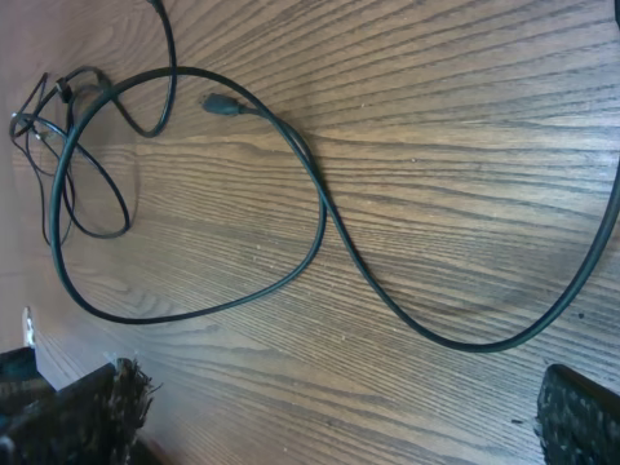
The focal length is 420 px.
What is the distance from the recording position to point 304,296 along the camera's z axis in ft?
0.98

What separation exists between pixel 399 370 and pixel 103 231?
0.43 metres

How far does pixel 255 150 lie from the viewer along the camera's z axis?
31.5 centimetres

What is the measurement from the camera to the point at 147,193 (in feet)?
1.46

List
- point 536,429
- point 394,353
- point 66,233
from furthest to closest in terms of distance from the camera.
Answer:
1. point 66,233
2. point 394,353
3. point 536,429

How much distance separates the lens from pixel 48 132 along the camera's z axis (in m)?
0.64

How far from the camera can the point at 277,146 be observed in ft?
0.98

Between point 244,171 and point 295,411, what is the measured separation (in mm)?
187

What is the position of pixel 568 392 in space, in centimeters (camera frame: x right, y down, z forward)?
(5.1, 3.2, 7.8)

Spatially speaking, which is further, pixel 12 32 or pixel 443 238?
pixel 12 32

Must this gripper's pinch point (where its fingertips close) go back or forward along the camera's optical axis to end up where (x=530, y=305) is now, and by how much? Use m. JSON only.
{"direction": "forward", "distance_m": 0.093}

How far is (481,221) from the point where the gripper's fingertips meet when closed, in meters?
0.14

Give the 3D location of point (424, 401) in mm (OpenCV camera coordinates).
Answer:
(66, 97, 236)

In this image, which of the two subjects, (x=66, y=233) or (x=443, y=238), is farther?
(x=66, y=233)

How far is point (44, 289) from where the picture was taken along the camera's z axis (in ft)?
2.51

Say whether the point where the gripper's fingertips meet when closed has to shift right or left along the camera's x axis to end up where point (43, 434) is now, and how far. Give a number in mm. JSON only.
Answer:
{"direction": "left", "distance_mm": 49}

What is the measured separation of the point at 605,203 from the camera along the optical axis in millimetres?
162

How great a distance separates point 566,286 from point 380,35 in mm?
161

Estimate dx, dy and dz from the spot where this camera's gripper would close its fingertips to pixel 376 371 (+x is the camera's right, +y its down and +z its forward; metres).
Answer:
(0.033, 0.052, 0.164)

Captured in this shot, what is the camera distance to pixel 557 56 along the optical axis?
0.550ft

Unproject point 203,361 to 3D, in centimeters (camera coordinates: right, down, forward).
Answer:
(-10.0, 12.2, 40.7)

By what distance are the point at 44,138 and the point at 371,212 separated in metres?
0.61

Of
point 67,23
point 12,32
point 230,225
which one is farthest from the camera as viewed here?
point 12,32

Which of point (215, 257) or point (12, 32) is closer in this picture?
point (215, 257)

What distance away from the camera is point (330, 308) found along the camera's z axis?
0.28 metres

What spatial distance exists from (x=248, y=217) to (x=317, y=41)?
13.8 cm

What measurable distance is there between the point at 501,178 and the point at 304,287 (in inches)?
6.12
